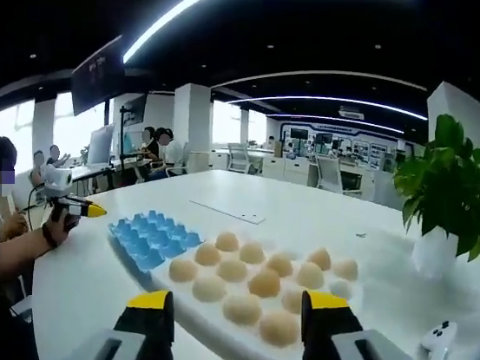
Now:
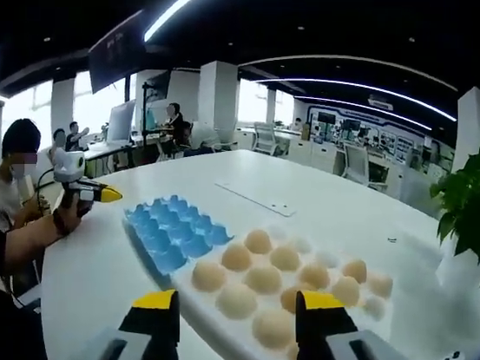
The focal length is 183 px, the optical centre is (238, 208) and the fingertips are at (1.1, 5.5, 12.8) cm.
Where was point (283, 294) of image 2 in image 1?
[250, 281]
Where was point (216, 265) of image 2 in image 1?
[190, 262]
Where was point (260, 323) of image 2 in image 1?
[230, 304]
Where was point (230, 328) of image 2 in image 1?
[202, 309]
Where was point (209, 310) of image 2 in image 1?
[184, 297]
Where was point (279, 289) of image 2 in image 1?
[246, 277]
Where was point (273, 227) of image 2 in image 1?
[241, 231]
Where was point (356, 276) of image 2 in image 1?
[319, 264]
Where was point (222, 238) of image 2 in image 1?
[196, 242]
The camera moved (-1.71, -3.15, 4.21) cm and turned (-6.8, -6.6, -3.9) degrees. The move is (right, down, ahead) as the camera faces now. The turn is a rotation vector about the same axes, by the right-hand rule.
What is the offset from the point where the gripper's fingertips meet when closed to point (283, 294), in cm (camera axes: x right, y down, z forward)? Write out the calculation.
In image 1: (250, 281)
Lens distortion: too large to triangulate
Estimated depth: about 20.0 cm
Right of the camera: about 5.5 cm
Down from the camera: about 10.5 cm
From the fingertips = (right, down, depth) - fingertips = (5.5, 10.5, 20.0) - (1.1, 5.5, 12.8) = (4.4, 5.0, 7.2) cm
Is that point where the fingertips would close? no
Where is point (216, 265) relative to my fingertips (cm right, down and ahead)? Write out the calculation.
In image 1: (190, 262)
Lens distortion: small
With the camera's turn undone = (190, 262) rotated by (6.8, 6.6, 3.9) degrees = (210, 236)
Parallax in y = 236 - 265 = -29 px
Pixels from centre = 236 - 208 = 28 px
Depth = (focal length * move down - pixels from centre * move ahead) / parallax = (183 * (-3.15) - 28 * 4.21) / (-29) = (-576.45 - 117.88) / (-29) = -694.33 / (-29) = 23.9 cm
Right of the camera: about -2.9 cm
Down from the camera: about 7.8 cm
From the fingertips = (right, down, depth) - fingertips = (-2.9, 7.8, 23.9) - (1.1, 5.5, 12.8) = (-4.0, 2.3, 11.1) cm
Is that point where the fingertips would close? no
